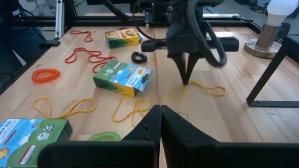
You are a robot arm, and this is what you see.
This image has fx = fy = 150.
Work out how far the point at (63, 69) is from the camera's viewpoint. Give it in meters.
0.39 meters

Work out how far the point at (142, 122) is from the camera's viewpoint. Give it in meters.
0.08 meters

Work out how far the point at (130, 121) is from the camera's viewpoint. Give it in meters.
0.27 meters

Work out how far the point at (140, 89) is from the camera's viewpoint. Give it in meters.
0.29 meters

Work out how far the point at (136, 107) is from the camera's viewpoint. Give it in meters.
0.29 meters

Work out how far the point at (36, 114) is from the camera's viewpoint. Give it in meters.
0.28 meters

